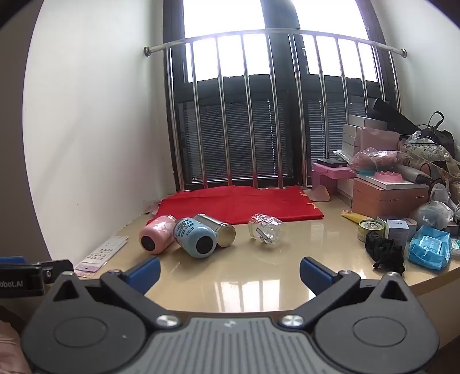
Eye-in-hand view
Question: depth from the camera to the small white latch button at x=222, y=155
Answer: I'd need a view that shows the small white latch button, and this one doesn't.

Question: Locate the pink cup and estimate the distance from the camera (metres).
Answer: x=157, y=234, 0.52 metres

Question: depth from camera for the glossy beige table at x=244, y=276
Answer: 0.43 metres

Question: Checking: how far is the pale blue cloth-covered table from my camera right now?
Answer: This image doesn't seem to have a pale blue cloth-covered table in it.

